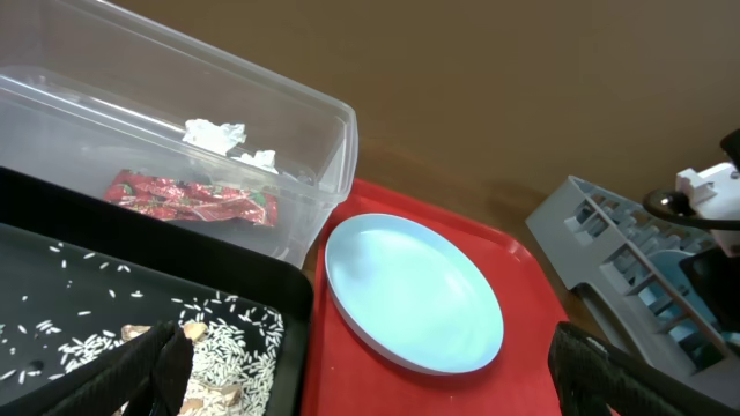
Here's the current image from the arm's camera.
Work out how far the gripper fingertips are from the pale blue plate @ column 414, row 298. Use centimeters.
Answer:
27.5 centimetres
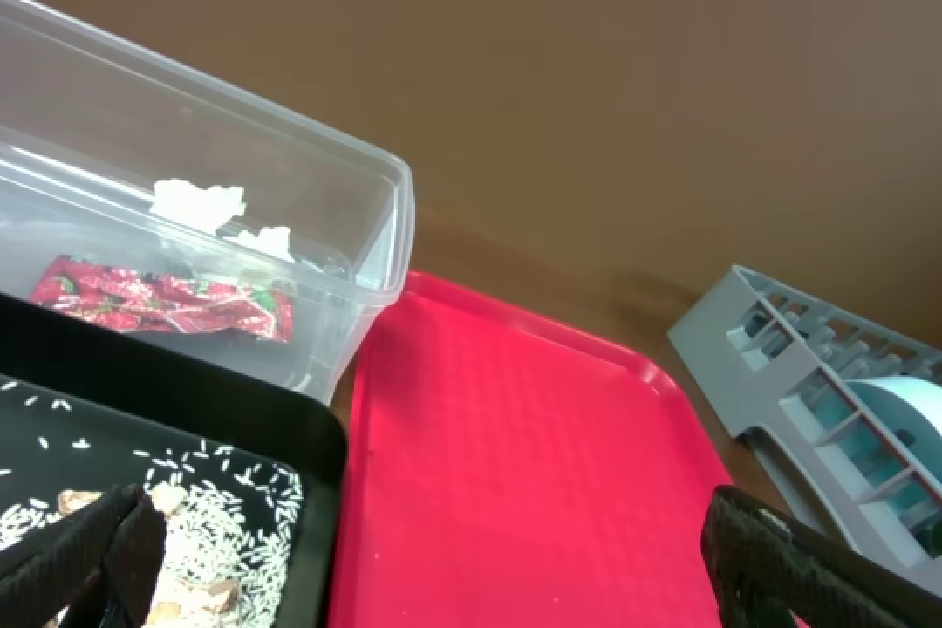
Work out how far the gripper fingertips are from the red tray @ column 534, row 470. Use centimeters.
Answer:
28.5 centimetres
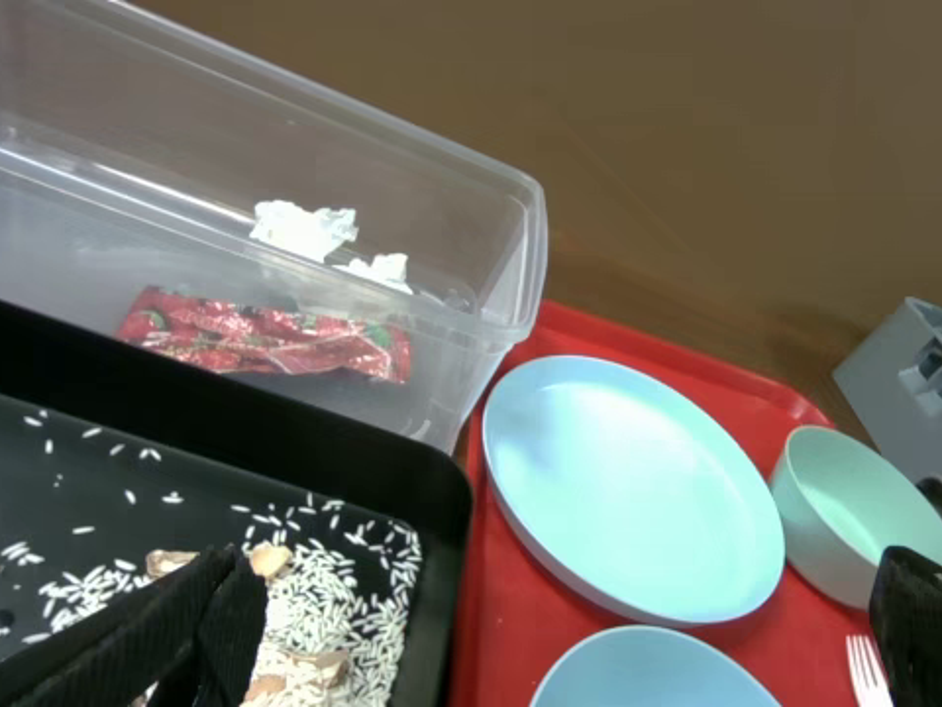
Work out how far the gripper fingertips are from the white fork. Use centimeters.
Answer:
30.9 centimetres
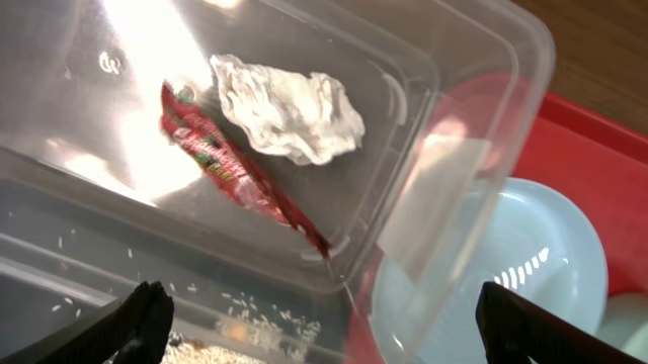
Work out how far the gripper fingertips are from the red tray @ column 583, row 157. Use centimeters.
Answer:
27.1 centimetres
